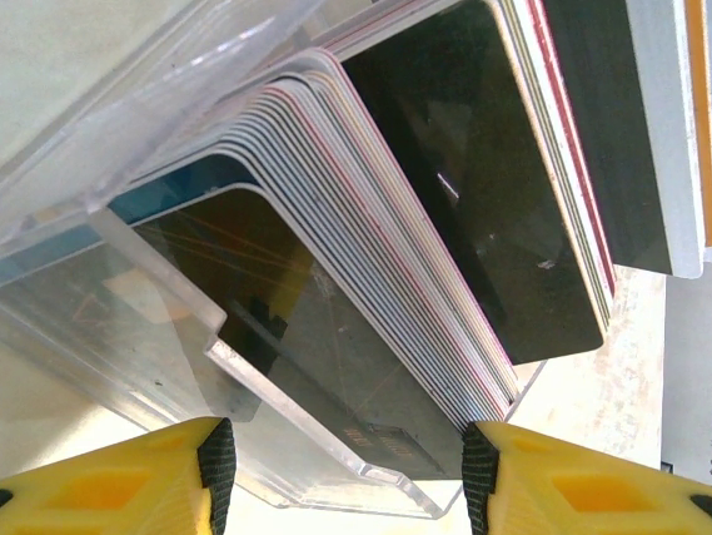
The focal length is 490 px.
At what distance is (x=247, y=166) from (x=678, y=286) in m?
0.52

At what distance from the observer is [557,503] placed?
0.204 feet

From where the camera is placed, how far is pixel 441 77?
0.06 meters

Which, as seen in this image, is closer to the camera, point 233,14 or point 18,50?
point 18,50

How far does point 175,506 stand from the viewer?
2.55 inches

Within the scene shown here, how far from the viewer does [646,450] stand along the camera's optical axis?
1.490 ft

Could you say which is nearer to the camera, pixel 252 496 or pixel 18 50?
pixel 18 50

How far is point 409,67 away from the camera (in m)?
0.06

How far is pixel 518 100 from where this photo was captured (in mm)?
67

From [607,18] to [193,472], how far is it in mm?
94

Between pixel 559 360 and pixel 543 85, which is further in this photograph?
pixel 559 360

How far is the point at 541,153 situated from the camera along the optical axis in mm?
72

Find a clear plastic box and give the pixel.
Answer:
[140, 308]

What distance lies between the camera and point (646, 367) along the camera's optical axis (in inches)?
16.64

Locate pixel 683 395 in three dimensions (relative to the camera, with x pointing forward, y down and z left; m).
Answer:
(0.498, 0.128, -0.329)

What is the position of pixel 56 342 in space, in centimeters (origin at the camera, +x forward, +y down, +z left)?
(9.0, 1.4, 5.6)

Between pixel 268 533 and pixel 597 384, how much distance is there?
0.883ft

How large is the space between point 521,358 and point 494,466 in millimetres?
33
